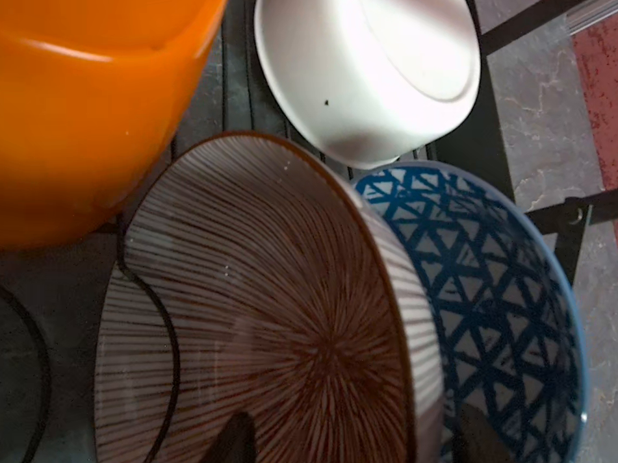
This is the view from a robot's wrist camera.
### Which is at a greater distance from the camera, point 596,201 or point 581,379?
point 596,201

### Would you say point 110,439 sits under 300 millimetres away from the camera? Yes or no?
yes

### How far from the camera would you say point 597,99 is? No need to be exact.
roughly 585 millimetres

### Estimate the distance from the camera to point 438,236. No need to be exact.
roughly 163 millimetres

### Point 38,300 is how far from the camera? No need to be exact.
roughly 151 millimetres

### Depth to point 151,448, please. No need to be exact.
roughly 141 millimetres

### I need the actual distance from point 581,379 to point 438,236, not the on-screen one. No need to be exact.
roughly 64 millimetres

